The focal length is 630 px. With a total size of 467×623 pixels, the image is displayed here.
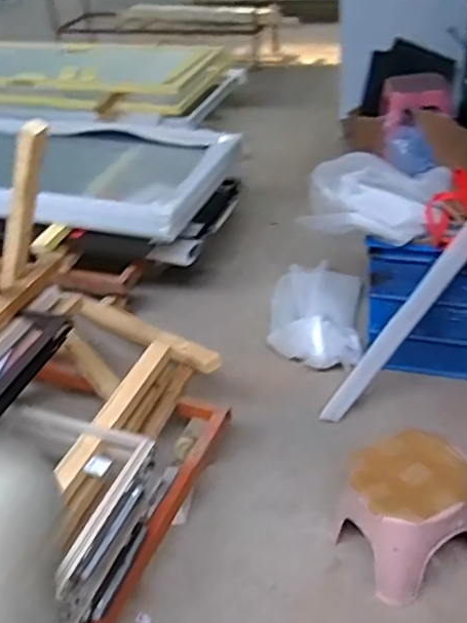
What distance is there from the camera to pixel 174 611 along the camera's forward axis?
1551 mm

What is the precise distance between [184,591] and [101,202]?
4.221 ft

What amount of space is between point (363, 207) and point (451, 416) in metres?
0.68

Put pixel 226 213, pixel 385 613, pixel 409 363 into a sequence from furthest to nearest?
pixel 226 213 → pixel 409 363 → pixel 385 613

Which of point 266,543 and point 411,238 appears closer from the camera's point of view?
point 266,543

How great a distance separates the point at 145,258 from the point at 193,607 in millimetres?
1305

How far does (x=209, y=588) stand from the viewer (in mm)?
1591

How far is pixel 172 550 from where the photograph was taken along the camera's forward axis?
167.7 cm

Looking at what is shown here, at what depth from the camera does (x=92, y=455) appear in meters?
1.46

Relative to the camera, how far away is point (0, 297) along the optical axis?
1663mm

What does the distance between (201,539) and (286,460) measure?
0.35 meters

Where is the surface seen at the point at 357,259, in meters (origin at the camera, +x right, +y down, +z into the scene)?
(0.534, -0.224, 2.725)

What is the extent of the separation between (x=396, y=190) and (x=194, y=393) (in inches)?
38.94

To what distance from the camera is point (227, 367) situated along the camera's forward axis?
90.16 inches

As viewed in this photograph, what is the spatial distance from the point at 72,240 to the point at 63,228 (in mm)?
63

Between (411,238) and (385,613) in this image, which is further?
(411,238)

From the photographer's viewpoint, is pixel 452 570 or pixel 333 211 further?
pixel 333 211

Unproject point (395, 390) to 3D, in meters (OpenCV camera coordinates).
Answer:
(0.542, 0.264, 2.095)

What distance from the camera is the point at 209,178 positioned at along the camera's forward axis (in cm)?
260.9

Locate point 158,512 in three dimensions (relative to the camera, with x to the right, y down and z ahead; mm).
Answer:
(-201, 540, 1660)

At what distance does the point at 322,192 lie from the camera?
1.95 metres

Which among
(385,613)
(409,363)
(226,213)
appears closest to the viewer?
(385,613)

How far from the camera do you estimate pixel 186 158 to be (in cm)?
261.2
